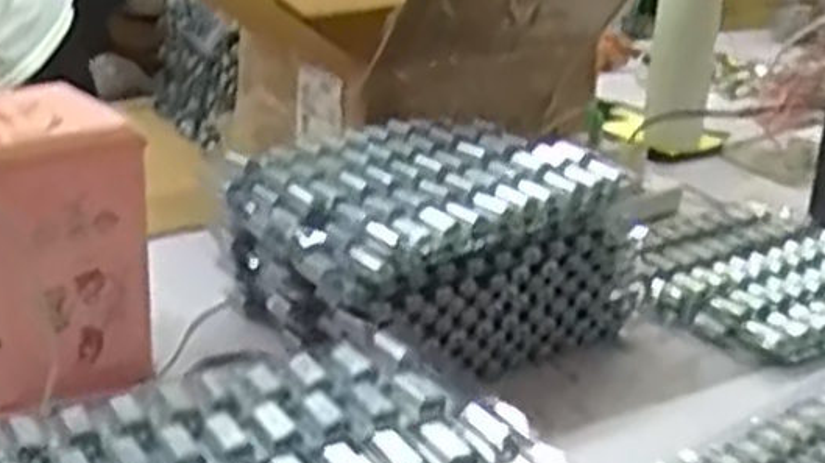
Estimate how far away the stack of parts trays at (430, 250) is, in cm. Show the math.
Endpoints: (227, 250), (641, 250)
Actual size ~ 30.7 cm
Apparent size = 641 - 227 = 414 px
Focal length ~ 1130 px
Depth = focal length * actual size / apparent size = 1130 * 30.7 / 414 = 83.8 cm
